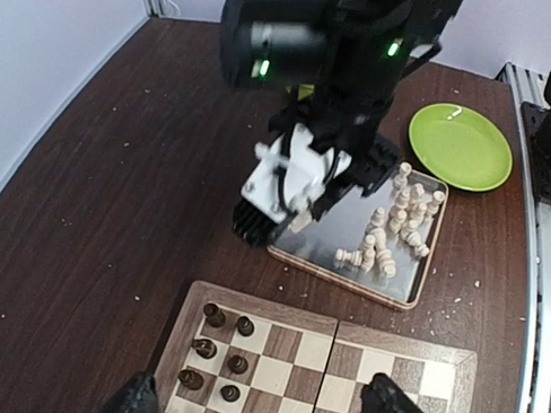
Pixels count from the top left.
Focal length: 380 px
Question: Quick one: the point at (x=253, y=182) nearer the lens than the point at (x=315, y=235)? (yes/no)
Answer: Yes.

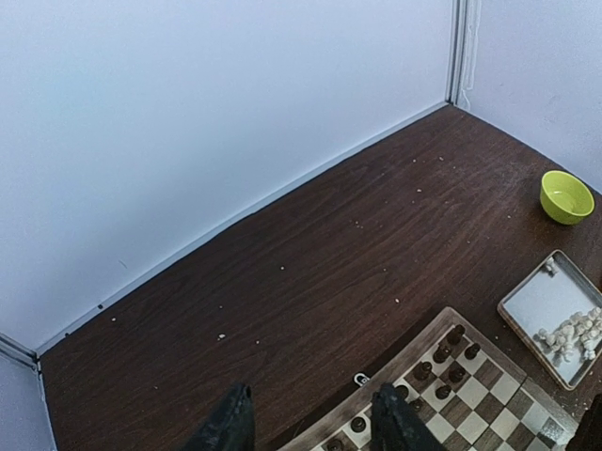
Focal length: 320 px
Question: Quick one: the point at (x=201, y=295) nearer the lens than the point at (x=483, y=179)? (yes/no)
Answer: Yes.

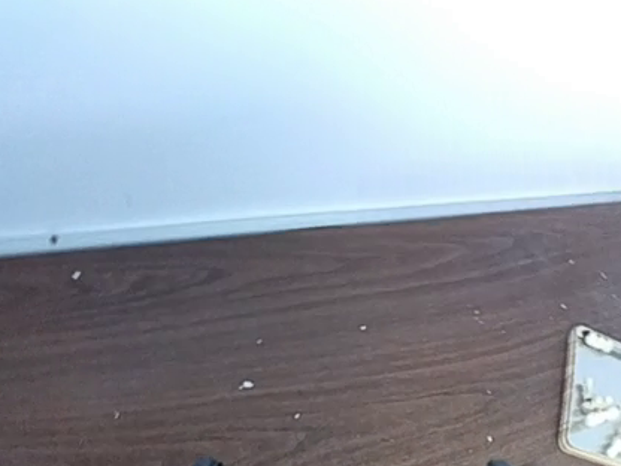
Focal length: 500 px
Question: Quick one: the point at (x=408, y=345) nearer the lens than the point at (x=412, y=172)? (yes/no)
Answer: Yes.

